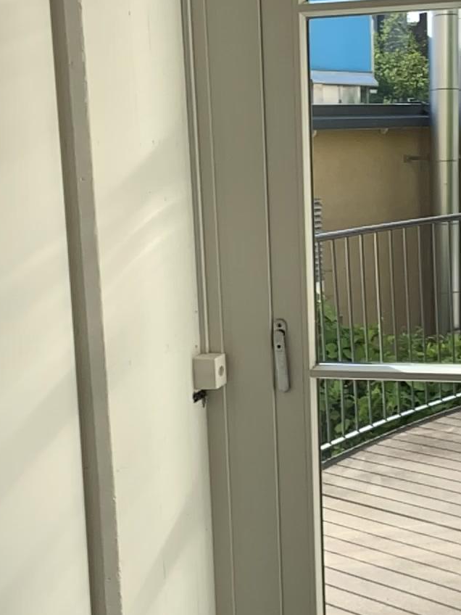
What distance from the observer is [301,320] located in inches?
103

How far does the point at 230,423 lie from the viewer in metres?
2.63

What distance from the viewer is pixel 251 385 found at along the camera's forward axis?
104 inches

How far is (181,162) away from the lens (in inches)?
99.7

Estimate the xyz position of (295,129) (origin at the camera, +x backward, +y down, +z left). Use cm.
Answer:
(-255, -39, -14)

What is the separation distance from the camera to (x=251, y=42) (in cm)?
251

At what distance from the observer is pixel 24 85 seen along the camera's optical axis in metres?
1.94

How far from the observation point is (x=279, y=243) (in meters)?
2.58

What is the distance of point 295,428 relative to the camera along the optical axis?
2.63 metres

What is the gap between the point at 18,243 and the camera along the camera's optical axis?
1.92 meters
